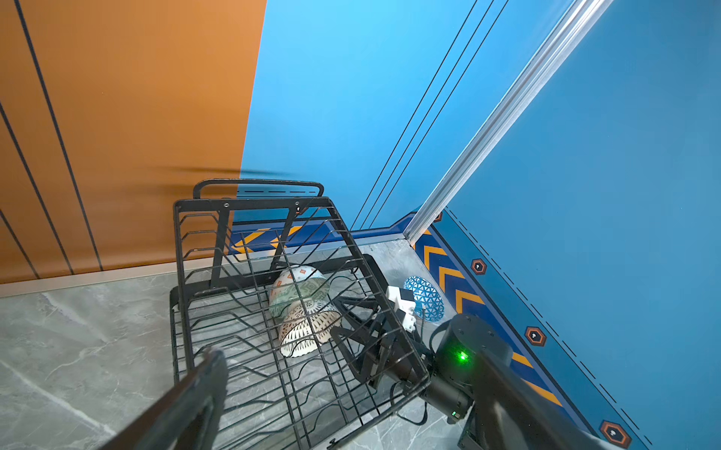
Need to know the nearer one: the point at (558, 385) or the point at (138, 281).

point at (138, 281)

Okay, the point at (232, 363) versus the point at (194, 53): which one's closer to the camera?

point at (194, 53)

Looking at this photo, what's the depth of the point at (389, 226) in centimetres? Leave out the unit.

82.8

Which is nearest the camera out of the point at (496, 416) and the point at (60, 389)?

point at (496, 416)

